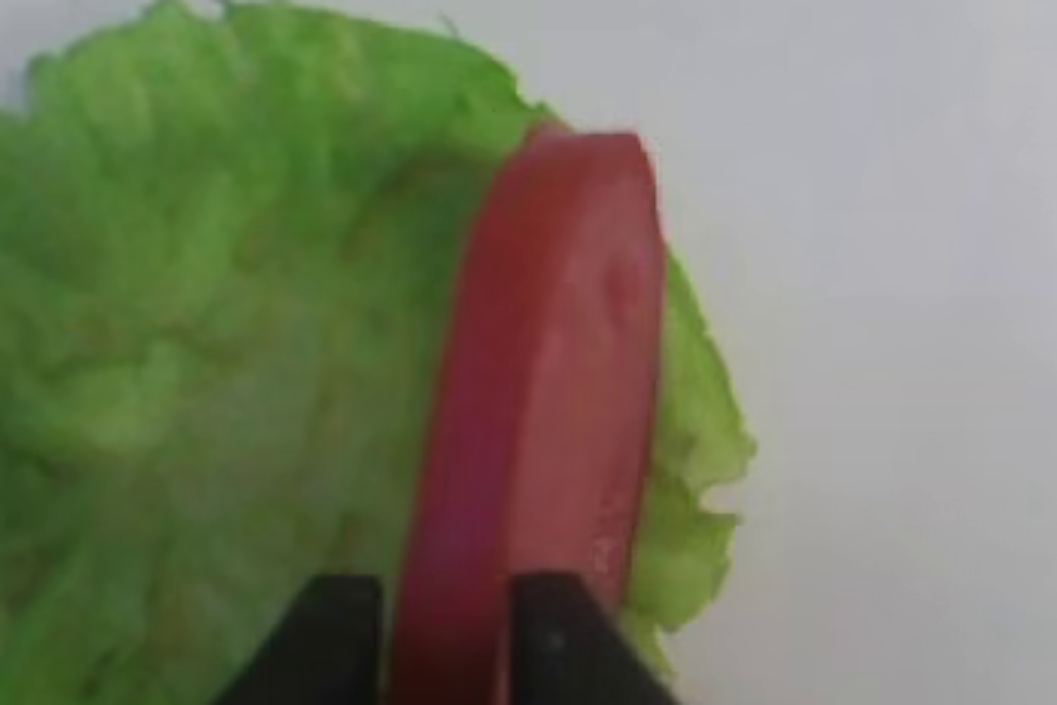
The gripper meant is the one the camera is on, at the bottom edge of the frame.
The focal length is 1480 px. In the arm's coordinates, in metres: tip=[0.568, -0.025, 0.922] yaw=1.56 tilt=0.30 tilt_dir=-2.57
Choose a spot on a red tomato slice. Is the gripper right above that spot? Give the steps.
Red tomato slice: at (542, 420)
Where the gripper would land: (446, 686)
Error right in the image ≈ 0.008 m
Error up in the image ≈ 0.023 m
Image right, in the arm's axes = (cos(yaw), sin(yaw)) = (cos(1.56), sin(1.56)) = (0.011, 1.000)
Image up, in the arm's axes = (-sin(yaw), cos(yaw)) = (-1.000, 0.011)
Move = error right × image right + error up × image up = 0.008 × (0.011, 1.000) + 0.023 × (-1.000, 0.011) = (-0.023, 0.008) m
New position = tip + move = (0.568, -0.025) + (-0.023, 0.008) = (0.545, -0.017) m
Length of the move = √((-0.023)² + 0.008²) = 0.024 m
Lined up (within 0.02 m)? 0.024 ≥ 0.02, so no
